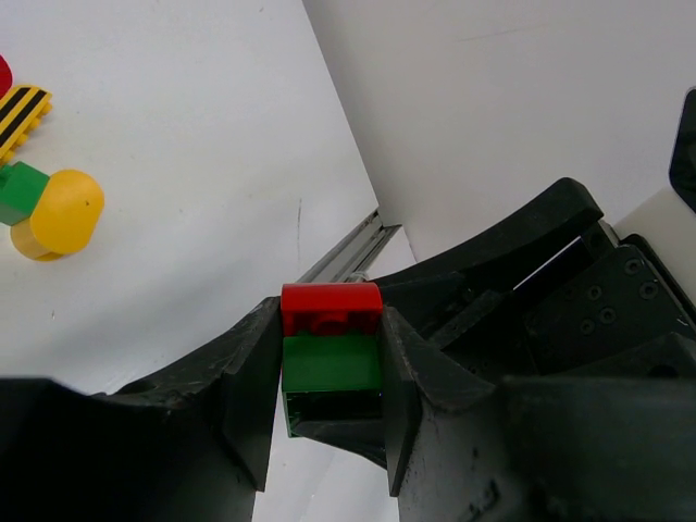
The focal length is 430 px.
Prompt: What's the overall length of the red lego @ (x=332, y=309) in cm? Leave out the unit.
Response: 3.2

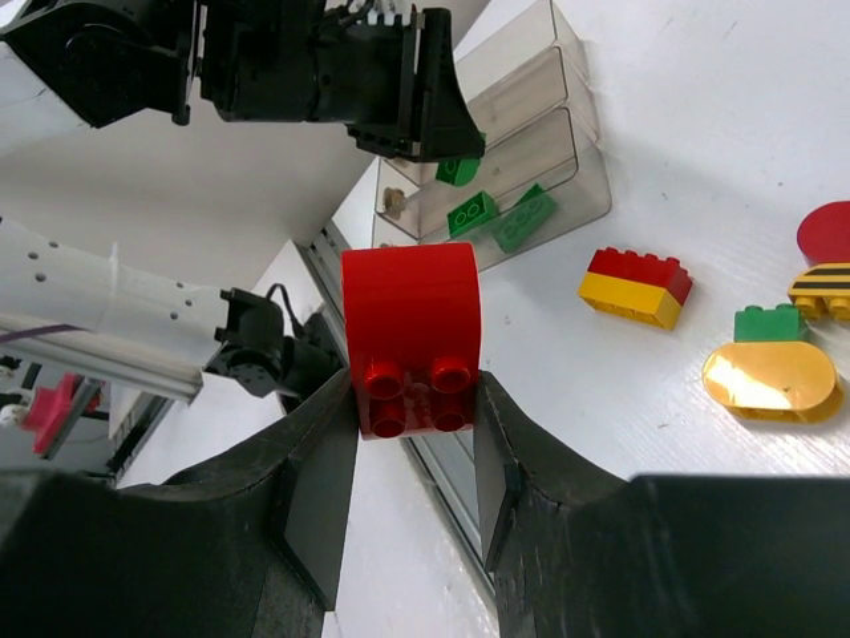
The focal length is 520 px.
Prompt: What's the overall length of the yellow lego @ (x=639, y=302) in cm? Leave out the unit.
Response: 6.8

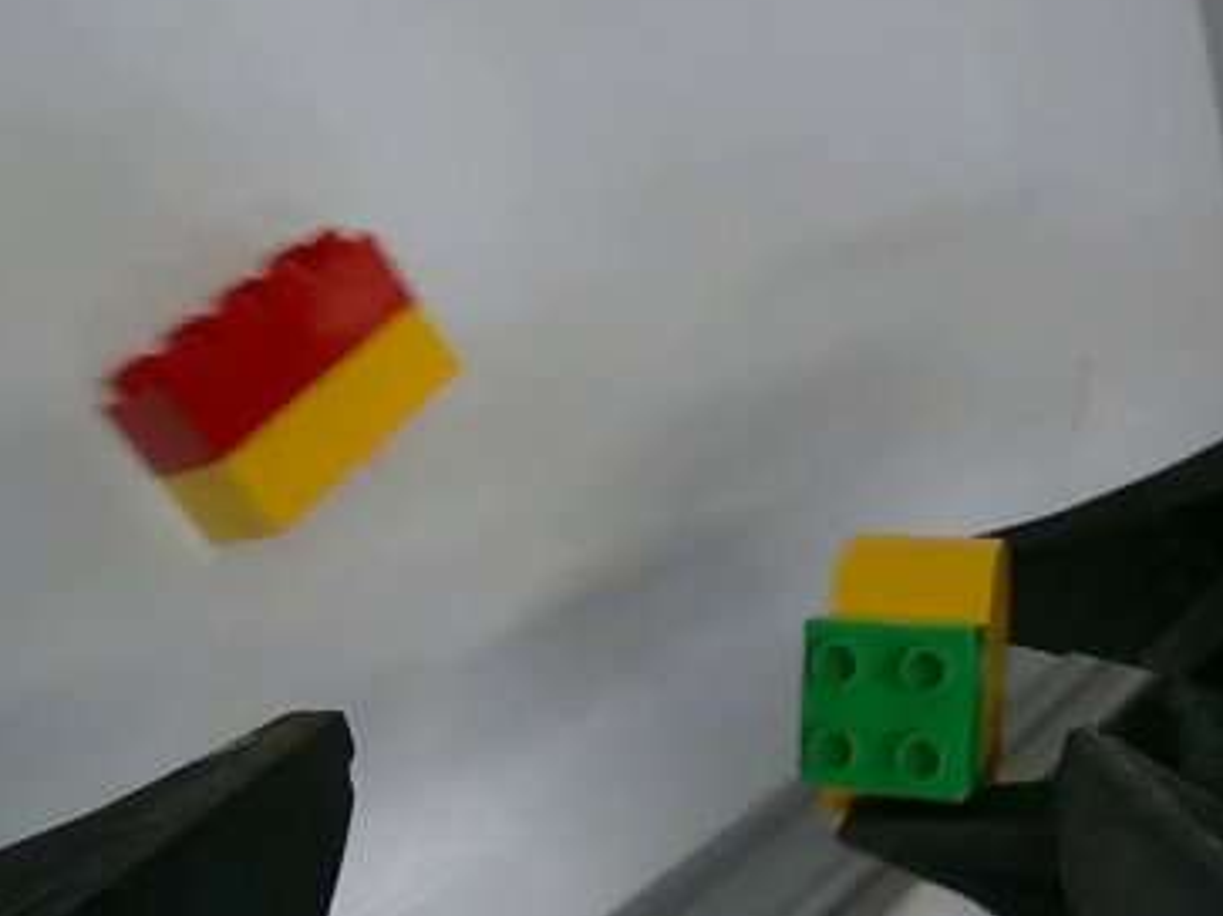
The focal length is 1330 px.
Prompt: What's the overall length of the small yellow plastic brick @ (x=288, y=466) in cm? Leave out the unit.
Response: 6.8

